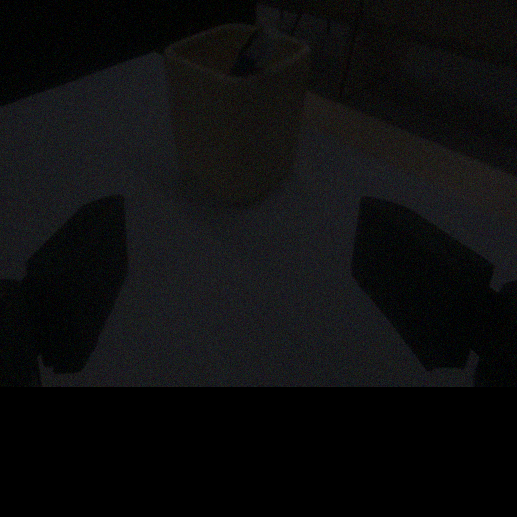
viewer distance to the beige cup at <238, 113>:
8.7 inches
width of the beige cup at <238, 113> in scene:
3.9 inches
